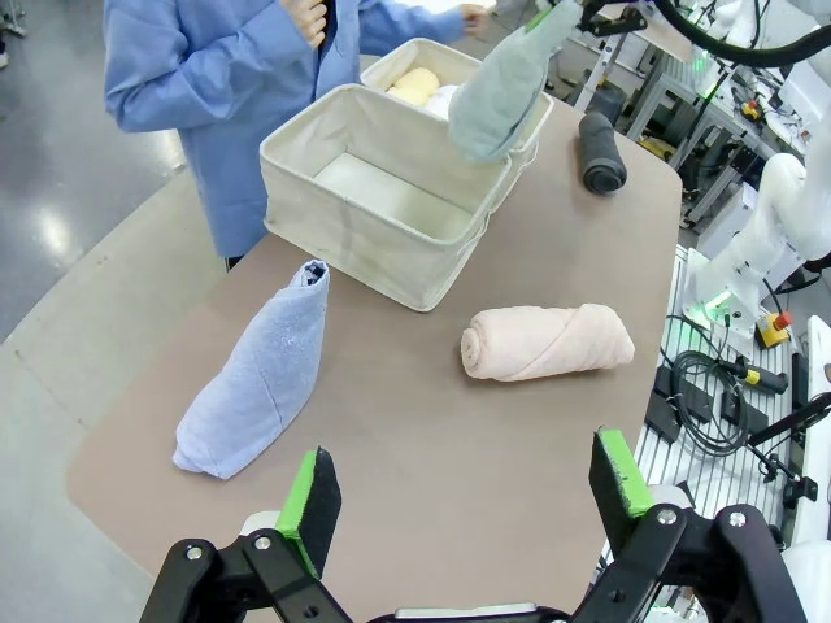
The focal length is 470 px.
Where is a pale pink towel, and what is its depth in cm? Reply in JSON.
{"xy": [512, 343], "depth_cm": 54.1}
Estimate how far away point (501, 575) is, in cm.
46.9
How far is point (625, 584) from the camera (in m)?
0.068
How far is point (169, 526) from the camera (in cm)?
42.3
